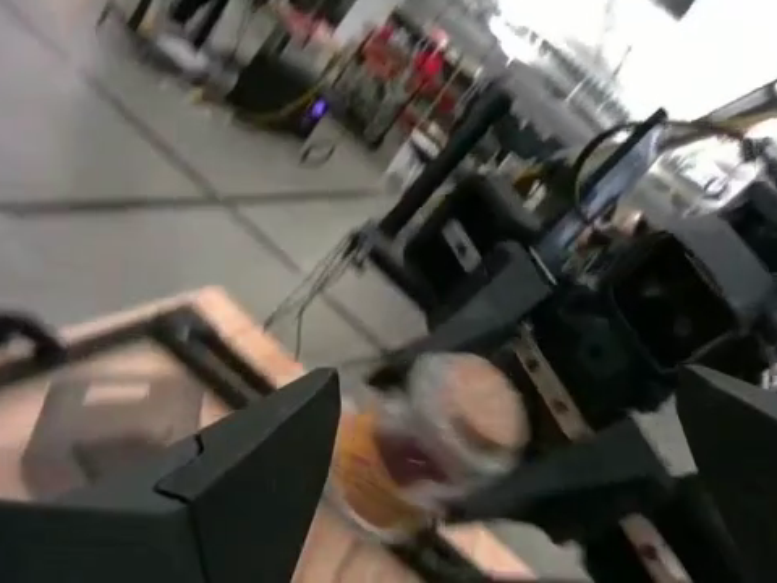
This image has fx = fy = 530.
**Question:** In the camera on the hand, the seasoning jar is how much up or down from the gripper center line? Use a full sentence.
**Answer:** The up/down move of the end effector in its own frame that lines it up with the seasoning jar is 3.0 cm down.

**Question:** Does the end effector need a leftward or rightward shift to align with the seasoning jar? Use a full sentence.
**Answer:** To line up with the seasoning jar, the gripper must shift left.

**Question:** how far ahead along the gripper direction is the seasoning jar
Use a full sentence.
**Answer:** Along where the gripper points, the separation between its tips and the seasoning jar is 2.2 cm.

